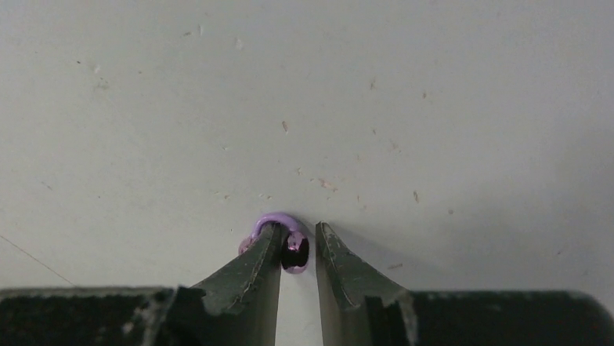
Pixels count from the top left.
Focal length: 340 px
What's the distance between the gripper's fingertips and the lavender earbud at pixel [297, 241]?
about 0.6 centimetres
